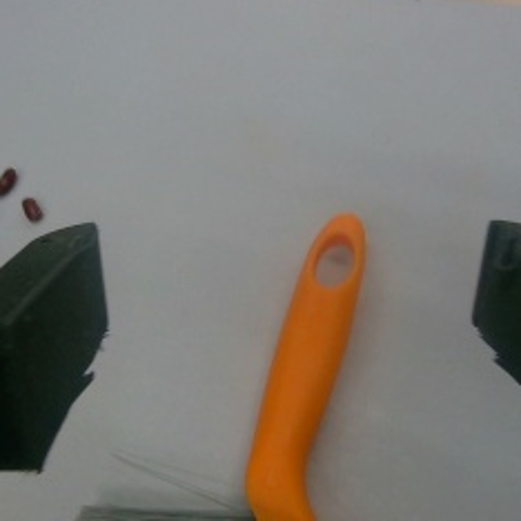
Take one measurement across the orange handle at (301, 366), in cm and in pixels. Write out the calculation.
Actual span ≈ 2.3 cm
Opposite edges: (274, 361), (337, 373)
Span in the image = √((337 - 274)² + (373 - 361)²) = 64 px
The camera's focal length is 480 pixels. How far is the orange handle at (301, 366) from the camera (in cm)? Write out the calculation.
Distance = focal length × actual span / span in the image = 480 × 2.3 / 64 = 17.2 cm
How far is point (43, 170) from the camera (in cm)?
25.7
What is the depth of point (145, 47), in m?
0.298
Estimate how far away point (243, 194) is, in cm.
22.9
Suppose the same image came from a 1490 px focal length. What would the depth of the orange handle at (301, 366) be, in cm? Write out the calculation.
Distance = focal length × actual span / span in the image = 1490 × 2.3 / 64 = 53.5 cm
